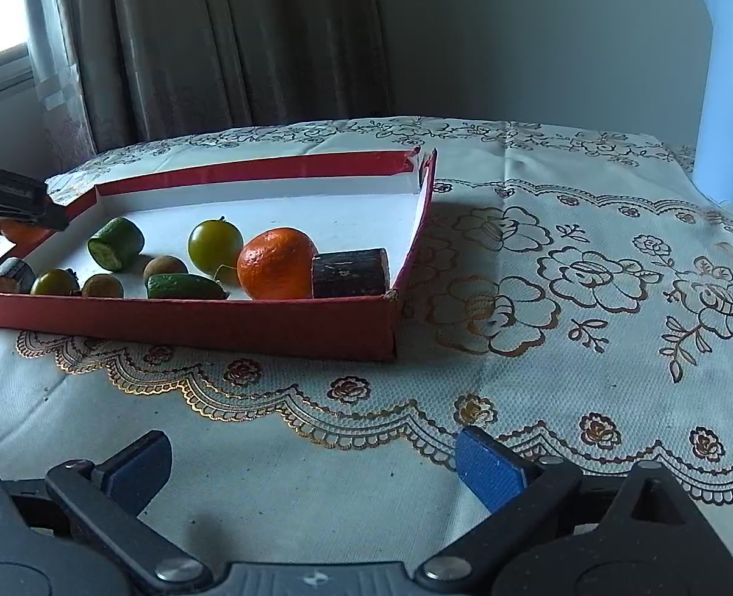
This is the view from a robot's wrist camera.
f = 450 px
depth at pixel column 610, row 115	904 millimeters.
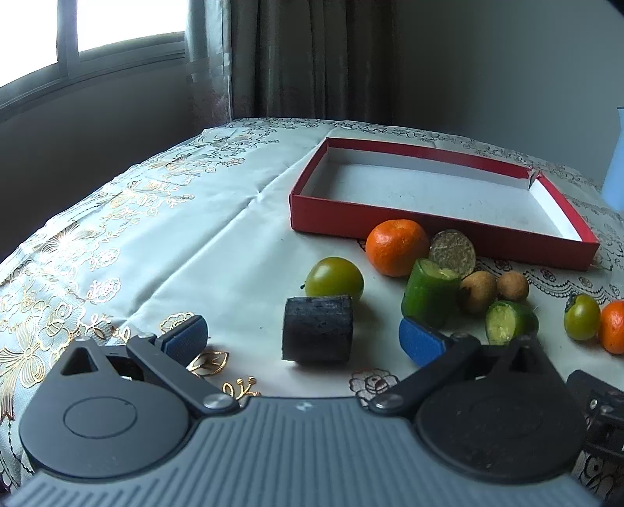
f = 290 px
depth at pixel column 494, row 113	913 millimeters.
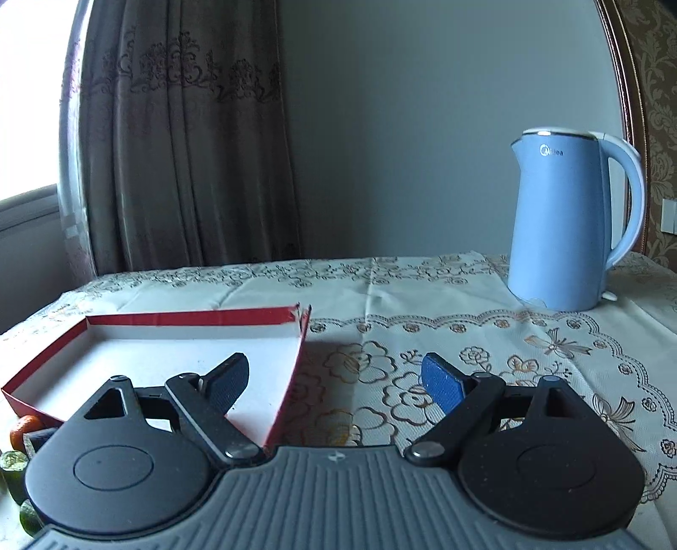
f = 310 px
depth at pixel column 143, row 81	675 millimeters.
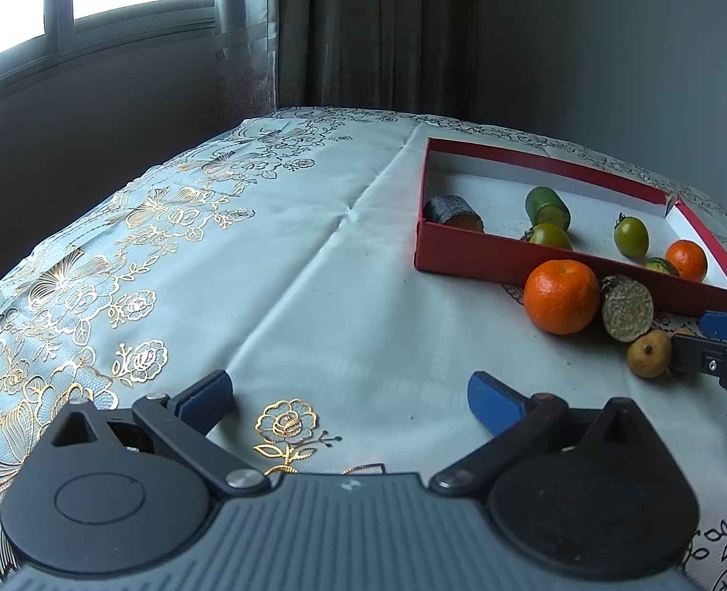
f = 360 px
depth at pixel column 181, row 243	243 millimeters.
